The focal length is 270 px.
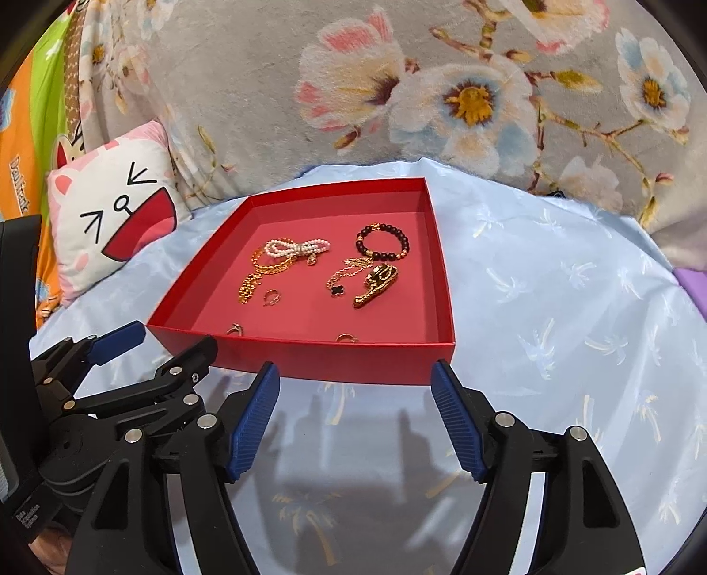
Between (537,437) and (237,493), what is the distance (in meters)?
0.16

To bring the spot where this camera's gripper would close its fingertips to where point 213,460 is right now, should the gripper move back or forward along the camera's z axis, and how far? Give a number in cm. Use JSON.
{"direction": "back", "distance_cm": 7.1}

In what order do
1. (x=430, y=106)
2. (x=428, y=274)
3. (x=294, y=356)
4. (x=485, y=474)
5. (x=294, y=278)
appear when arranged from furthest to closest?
(x=430, y=106), (x=294, y=278), (x=428, y=274), (x=294, y=356), (x=485, y=474)

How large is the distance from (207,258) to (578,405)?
0.37 m

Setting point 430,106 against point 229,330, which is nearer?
point 229,330

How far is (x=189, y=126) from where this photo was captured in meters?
0.40

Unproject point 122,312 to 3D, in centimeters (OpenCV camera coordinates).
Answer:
(-33.8, 2.1, 28.9)

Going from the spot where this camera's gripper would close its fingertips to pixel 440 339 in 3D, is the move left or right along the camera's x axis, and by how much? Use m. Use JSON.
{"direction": "right", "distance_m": 0.060}

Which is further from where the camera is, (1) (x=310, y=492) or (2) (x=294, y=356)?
(2) (x=294, y=356)

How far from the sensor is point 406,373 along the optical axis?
16.5cm

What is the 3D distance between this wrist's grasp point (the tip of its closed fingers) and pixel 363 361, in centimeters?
3.1

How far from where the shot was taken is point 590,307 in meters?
0.19

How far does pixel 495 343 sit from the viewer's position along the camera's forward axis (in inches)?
7.48

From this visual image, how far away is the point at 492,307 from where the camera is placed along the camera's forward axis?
21.8 cm

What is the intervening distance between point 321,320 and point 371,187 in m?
0.19

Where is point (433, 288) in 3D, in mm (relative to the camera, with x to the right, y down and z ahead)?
(70, -8, 239)

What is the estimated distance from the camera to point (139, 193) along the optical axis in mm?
400

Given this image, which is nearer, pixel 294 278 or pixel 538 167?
pixel 294 278

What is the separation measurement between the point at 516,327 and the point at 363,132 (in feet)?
1.13

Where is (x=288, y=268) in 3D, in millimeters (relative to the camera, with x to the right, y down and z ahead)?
(-73, -32, 291)

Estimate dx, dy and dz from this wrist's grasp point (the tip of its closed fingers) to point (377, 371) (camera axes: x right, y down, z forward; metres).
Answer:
(0.013, 0.010, 0.038)

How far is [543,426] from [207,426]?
18.4 centimetres

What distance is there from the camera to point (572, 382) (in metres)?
0.15

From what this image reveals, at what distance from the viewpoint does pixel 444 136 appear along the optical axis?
0.33 m

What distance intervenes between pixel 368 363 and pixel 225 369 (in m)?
0.12

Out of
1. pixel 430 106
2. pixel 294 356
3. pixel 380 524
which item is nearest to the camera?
pixel 380 524

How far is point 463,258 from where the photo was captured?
26.7 centimetres
